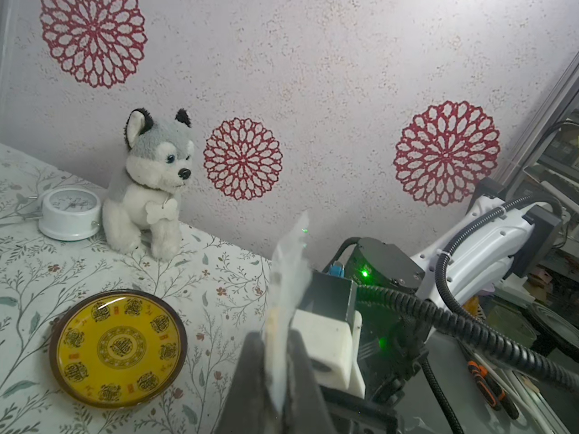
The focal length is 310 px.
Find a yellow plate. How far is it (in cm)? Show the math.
Pixel: (117, 347)
Opposite edges: (118, 290), (118, 407)
Size in the image = 407 - 290 = 117 px
Actual size: about 14.4 cm
Depth = focal length * actual size / size in the image = 310 * 14.4 / 117 = 38.2 cm
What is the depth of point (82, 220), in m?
0.50
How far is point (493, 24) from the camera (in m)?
0.56
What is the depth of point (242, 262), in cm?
64.5
